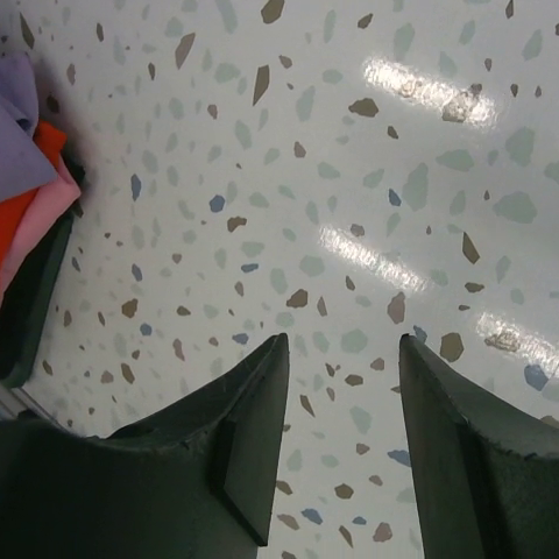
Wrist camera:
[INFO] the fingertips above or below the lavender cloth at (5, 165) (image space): Below.
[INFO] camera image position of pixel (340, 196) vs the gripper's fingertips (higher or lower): Higher.
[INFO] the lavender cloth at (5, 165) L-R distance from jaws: 0.259 m to the left.
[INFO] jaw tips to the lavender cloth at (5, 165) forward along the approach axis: 0.209 m.
